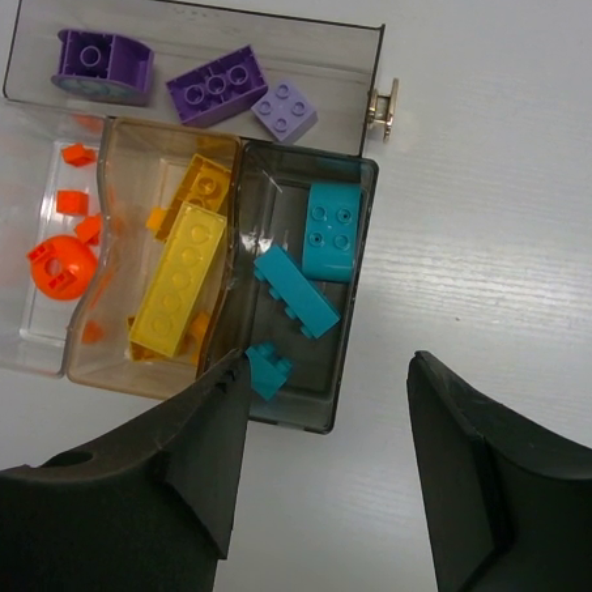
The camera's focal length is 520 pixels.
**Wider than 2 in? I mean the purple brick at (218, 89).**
no

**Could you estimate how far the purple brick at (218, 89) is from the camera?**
approximately 35.3 cm

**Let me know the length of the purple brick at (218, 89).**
approximately 6.3 cm

